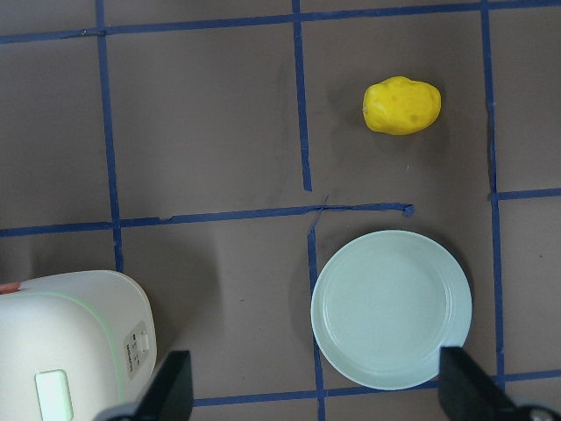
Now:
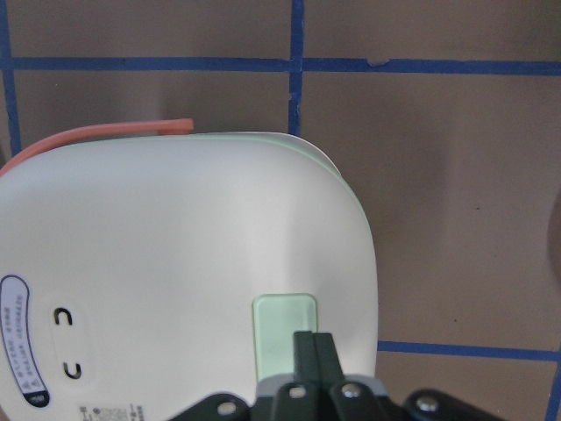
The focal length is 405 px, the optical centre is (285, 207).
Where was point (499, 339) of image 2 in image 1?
[274, 387]
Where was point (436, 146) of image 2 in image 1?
[209, 264]
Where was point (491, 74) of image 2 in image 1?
[233, 219]
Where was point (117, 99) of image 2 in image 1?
[2, 255]
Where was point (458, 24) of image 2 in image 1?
[209, 193]
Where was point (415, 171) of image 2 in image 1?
[199, 281]
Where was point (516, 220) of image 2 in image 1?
[267, 305]
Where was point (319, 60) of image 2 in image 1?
[129, 220]
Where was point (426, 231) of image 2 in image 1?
[213, 318]
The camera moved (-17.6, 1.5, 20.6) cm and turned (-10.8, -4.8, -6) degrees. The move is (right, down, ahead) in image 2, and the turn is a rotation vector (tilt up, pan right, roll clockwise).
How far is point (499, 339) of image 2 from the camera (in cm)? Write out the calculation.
Same point in image 1: (274, 387)
Lens distortion: small
Corrected for the turn = (274, 387) rotated by (10.8, 4.8, 6) degrees = (294, 301)
Shift in x = 294 - 499 = -205 px
Pixels from centre = 294 - 285 = 9 px
Depth = (focal length · move right - pixels from centre · move ahead) / shift = (405 · (-17.6) - 9 · 20.6) / (-205) = (-7128 - 185.4) / (-205) = -7313.4 / (-205) = 35.7 cm
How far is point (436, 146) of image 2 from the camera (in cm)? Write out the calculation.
Same point in image 1: (209, 264)
Lens distortion: small
Corrected for the turn = (209, 264) rotated by (10.8, 4.8, 6) degrees = (243, 181)
Shift in x = 243 - 436 = -193 px
Pixels from centre = 243 - 285 = -42 px
Depth = (focal length · move right - pixels from centre · move ahead) / shift = (405 · (-17.6) - (-42) · 20.6) / (-193) = (-7128 - (-865.2)) / (-193) = -6262.8 / (-193) = 32.4 cm
